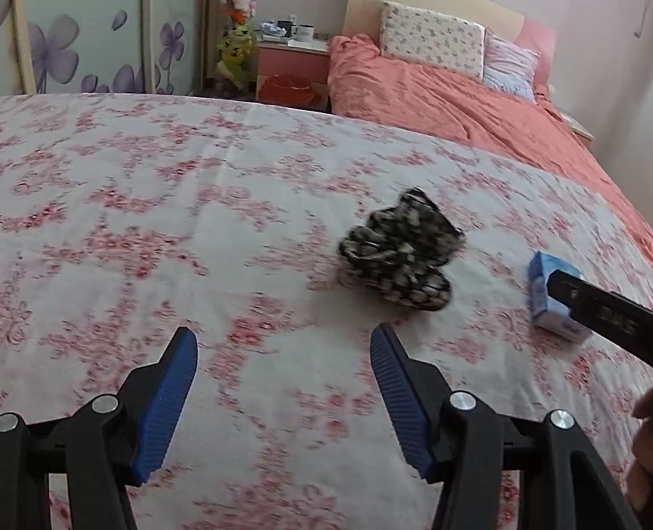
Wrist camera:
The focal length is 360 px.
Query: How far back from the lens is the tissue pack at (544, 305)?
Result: About 0.23m
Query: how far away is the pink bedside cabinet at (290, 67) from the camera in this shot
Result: About 1.80m
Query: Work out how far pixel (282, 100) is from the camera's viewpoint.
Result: About 1.82m
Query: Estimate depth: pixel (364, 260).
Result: About 0.21m
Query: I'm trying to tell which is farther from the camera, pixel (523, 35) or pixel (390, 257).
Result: Pixel (523, 35)
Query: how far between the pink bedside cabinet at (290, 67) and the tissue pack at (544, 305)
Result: About 1.97m
